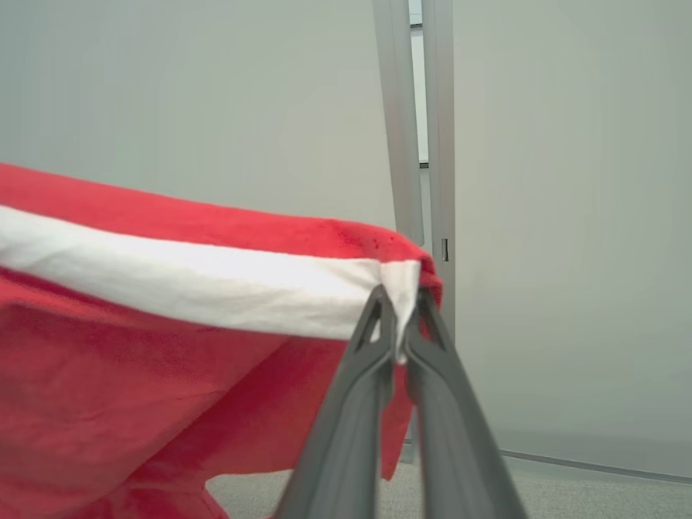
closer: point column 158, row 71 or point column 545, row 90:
point column 545, row 90
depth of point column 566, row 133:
41.5 cm
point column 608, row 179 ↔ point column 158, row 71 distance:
57.4 cm
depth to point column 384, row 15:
40.4 cm
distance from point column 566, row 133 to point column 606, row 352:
33.6 cm
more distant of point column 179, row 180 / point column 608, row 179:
point column 179, row 180
